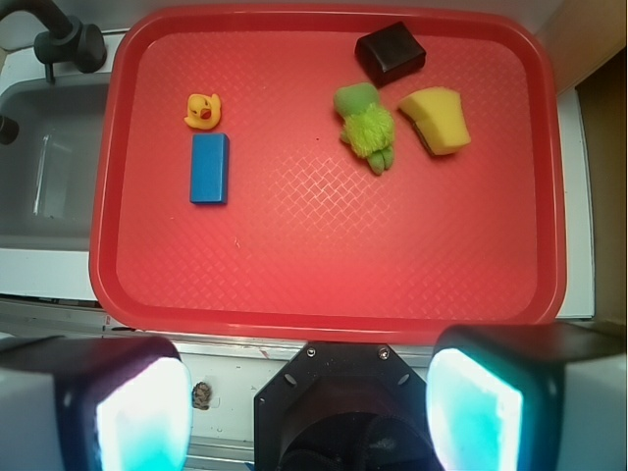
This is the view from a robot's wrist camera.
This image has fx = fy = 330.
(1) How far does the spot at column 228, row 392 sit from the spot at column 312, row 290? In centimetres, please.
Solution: 12.1
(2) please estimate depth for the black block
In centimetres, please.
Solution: 27.9
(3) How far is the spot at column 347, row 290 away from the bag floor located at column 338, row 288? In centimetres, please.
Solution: not in frame
